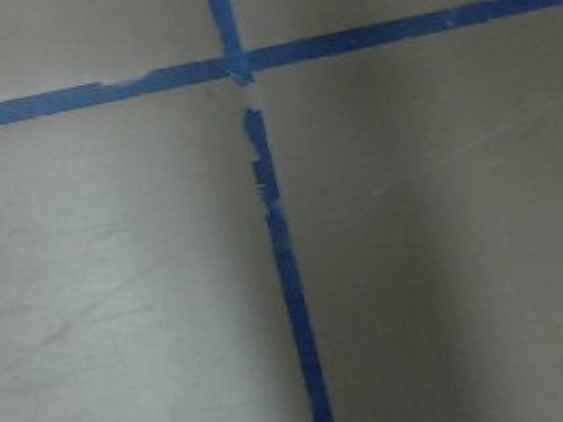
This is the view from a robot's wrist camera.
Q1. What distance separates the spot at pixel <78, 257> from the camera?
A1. ~42.2 cm

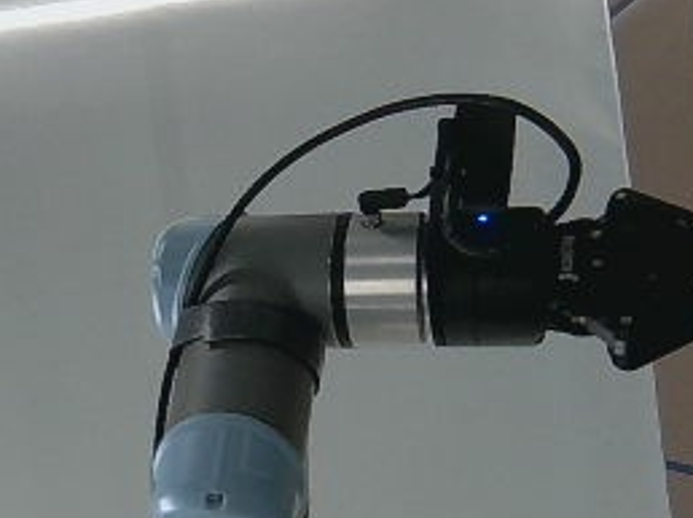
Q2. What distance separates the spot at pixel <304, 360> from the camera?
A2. ~65.0 cm

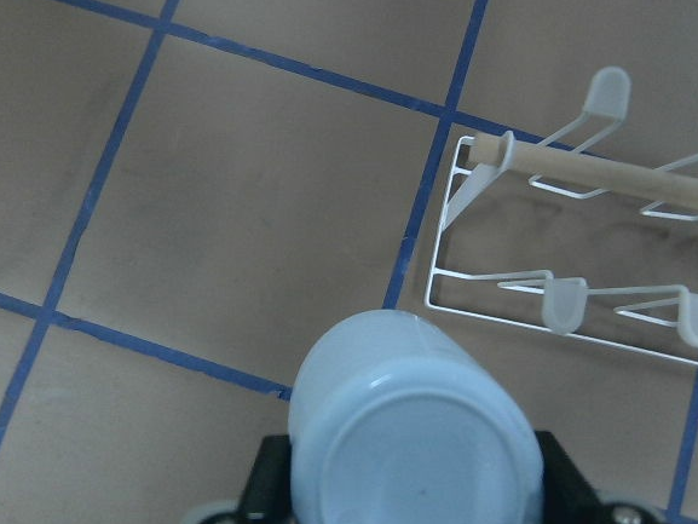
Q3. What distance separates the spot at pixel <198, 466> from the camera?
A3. ~40.2 cm

